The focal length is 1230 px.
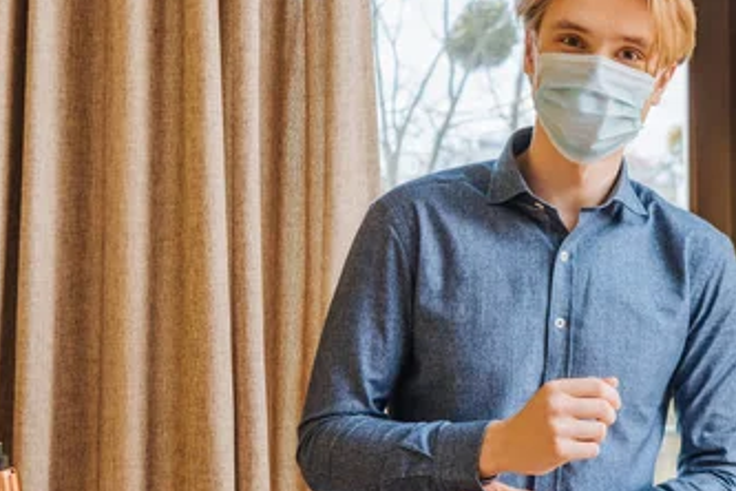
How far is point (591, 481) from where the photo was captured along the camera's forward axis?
123 centimetres

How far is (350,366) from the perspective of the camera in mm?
1232

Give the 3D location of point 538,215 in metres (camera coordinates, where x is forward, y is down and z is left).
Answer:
(1.29, -0.03, -0.18)

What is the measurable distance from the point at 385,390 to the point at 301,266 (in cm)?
69

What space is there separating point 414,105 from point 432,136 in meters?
0.06

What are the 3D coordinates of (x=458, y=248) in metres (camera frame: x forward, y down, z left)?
(1.26, 0.00, -0.09)

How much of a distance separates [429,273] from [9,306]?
0.89 metres

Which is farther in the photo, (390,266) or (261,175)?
(261,175)

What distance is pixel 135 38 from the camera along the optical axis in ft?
6.07

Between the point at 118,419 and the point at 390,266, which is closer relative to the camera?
the point at 390,266

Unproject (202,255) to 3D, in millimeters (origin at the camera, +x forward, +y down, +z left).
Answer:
(1831, 14, 240)

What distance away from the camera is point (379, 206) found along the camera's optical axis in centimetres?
131

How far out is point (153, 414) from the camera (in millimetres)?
1891

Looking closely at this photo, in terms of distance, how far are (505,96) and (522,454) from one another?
113 cm

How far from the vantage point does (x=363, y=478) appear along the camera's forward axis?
1.19 metres

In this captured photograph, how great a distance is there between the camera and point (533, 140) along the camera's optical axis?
131 cm

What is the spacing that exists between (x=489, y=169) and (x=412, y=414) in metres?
0.28

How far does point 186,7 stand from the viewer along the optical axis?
1846mm

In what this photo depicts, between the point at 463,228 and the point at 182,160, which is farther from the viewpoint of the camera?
the point at 182,160

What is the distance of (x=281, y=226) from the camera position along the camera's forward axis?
75.3 inches

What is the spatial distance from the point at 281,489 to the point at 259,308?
29cm
